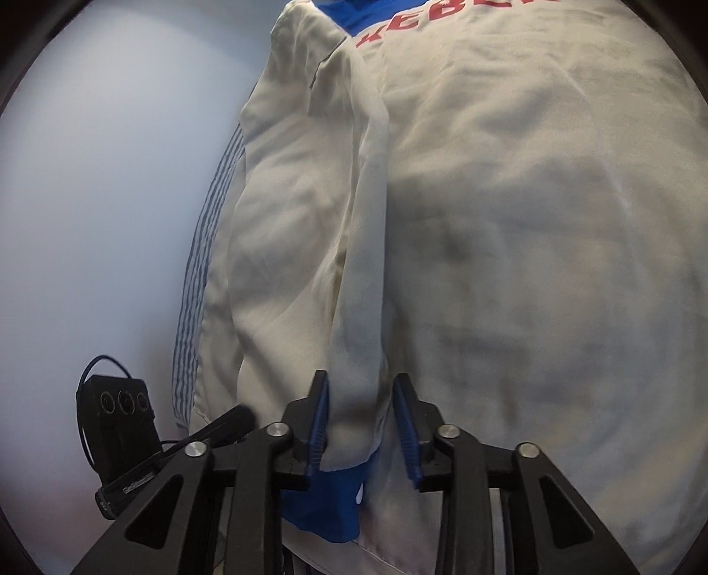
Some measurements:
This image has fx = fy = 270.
Input: Is the spot at pixel (152,157) further back in the scene than the cream jacket at (531,230)? (Y/N)
Output: Y
Input: What is the depth value of the spot at pixel (366,233)?
Output: About 110 mm
Input: Can you measure the spot at pixel (475,258) to the cream jacket at (531,230)?
Output: About 29 mm
Input: Say whether the spot at pixel (131,217) sits closer to the lens than the spot at pixel (444,215) does. (Y/N)
Output: N
